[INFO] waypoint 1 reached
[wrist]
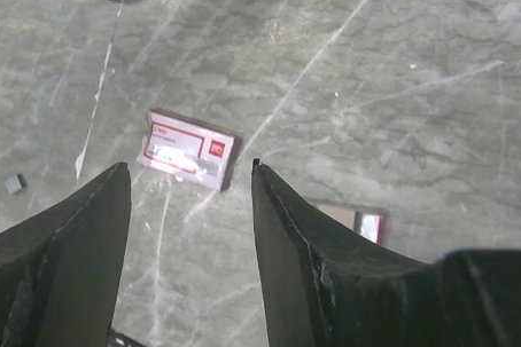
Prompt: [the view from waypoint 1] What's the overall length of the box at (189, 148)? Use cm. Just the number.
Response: 6.4

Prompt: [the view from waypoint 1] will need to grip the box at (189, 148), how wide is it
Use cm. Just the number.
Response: 4.2

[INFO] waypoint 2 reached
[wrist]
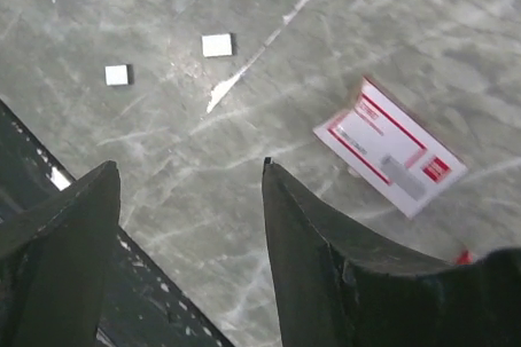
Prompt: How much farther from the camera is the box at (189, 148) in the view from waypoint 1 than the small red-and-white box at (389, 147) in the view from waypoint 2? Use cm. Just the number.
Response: 8.3

